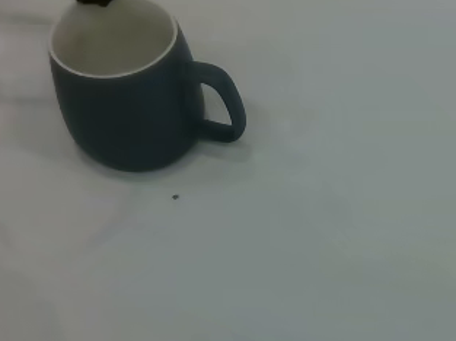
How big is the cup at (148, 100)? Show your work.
True size ≈ 10.4 cm
Edges: (113, 3), (171, 162)
Apparent size = √((171 − 113)² + (162 − 3)²) = 169 px
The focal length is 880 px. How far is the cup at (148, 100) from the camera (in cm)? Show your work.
Distance from the camera = focal length × true size ÷ apparent size = 880 × 10.4 ÷ 169 = 54.2 cm
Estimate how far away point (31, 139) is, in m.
0.618
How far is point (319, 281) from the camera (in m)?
0.548
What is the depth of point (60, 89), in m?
0.559
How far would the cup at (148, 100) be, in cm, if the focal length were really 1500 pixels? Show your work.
Distance from the camera = focal length × true size ÷ apparent size = 1500 × 10.4 ÷ 169 = 92.3 cm
